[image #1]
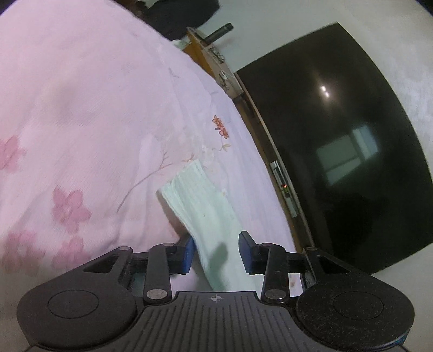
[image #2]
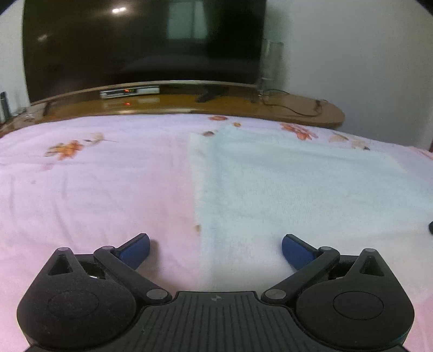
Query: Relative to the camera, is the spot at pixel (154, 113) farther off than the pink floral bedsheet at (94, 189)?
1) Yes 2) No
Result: 1) Yes
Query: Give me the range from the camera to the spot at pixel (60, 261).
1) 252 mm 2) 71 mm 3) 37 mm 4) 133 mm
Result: 2) 71 mm
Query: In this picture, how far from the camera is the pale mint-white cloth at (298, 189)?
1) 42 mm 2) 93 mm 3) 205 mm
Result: 3) 205 mm
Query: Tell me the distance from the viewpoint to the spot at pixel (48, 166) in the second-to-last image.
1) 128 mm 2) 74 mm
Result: 2) 74 mm
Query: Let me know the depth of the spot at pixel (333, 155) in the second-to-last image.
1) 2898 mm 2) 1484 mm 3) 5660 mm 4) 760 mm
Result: 4) 760 mm
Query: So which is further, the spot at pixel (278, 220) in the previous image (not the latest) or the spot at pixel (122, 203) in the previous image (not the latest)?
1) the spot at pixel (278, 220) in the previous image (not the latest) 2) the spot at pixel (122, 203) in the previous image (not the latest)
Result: 1) the spot at pixel (278, 220) in the previous image (not the latest)
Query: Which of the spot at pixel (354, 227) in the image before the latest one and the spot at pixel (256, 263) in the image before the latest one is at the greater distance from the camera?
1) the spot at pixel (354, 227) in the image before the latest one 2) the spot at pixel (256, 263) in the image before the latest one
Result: 1) the spot at pixel (354, 227) in the image before the latest one
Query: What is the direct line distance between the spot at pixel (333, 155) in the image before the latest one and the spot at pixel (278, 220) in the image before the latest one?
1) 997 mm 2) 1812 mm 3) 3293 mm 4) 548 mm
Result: 4) 548 mm
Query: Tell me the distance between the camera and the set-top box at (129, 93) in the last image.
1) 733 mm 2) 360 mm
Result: 1) 733 mm
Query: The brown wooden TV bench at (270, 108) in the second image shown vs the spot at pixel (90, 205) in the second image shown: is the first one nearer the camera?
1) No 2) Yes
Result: 1) No
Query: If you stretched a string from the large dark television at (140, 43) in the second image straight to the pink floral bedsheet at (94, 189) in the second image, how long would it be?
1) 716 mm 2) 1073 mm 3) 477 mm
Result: 1) 716 mm
